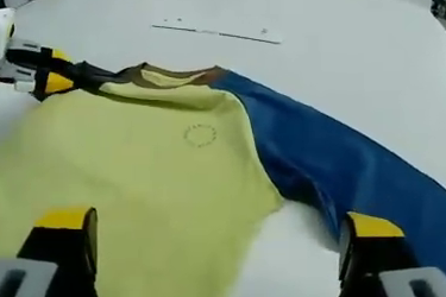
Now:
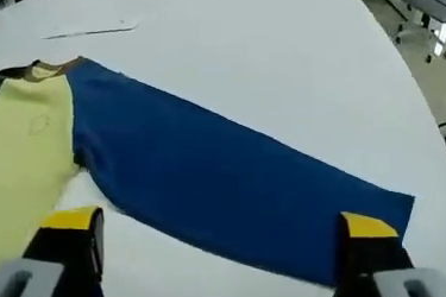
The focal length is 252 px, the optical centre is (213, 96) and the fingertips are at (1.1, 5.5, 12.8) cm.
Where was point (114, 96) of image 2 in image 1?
[291, 119]
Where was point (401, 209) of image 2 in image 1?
out of view
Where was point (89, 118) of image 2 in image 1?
[275, 141]
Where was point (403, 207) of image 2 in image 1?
out of view
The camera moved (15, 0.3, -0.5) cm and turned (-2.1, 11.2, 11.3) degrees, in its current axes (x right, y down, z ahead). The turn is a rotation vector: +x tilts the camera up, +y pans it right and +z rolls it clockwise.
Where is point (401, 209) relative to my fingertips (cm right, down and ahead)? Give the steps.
Same point in image 1: out of view, so can't triangulate
Depth ~ 13.9 cm
Right of the camera ~ 14.4 cm
Down from the camera ~ 8.7 cm
Offset = (right, down, depth) - fingertips = (14.4, 8.7, 13.9) - (1.1, 5.5, 12.8) = (13.3, 3.2, 1.1) cm
Is that point where the fingertips would close? no
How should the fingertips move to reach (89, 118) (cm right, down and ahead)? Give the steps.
Same point in image 1: (275, 141)
Lens distortion: too large to triangulate
Depth ~ 24.6 cm
Right of the camera ~ -13.3 cm
Down from the camera ~ 2.3 cm
Offset = (right, down, depth) - fingertips = (-13.3, 2.3, 24.6) - (1.1, 5.5, 12.8) = (-14.4, -3.2, 11.8) cm
Is that point where the fingertips would close? no
